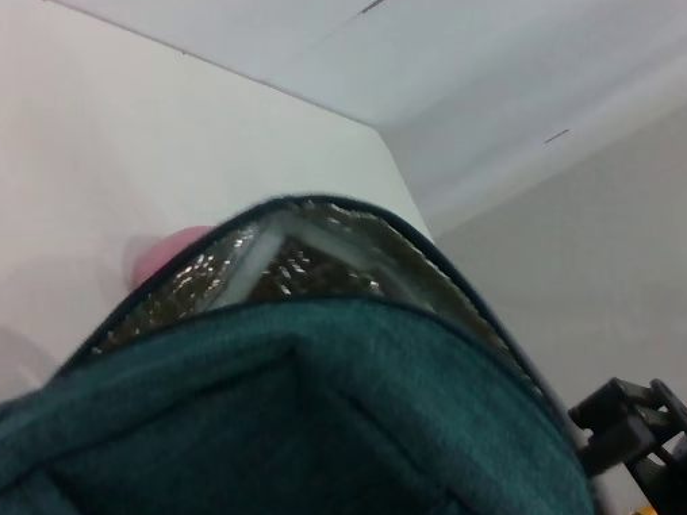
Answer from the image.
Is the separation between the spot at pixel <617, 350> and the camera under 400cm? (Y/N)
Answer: Y.
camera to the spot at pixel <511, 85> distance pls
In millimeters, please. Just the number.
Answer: 937
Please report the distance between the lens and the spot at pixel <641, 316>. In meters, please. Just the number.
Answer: 1.543
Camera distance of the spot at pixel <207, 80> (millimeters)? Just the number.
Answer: 596
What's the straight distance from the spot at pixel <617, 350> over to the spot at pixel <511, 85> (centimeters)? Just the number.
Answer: 79.5
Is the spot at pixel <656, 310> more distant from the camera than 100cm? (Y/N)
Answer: Y.
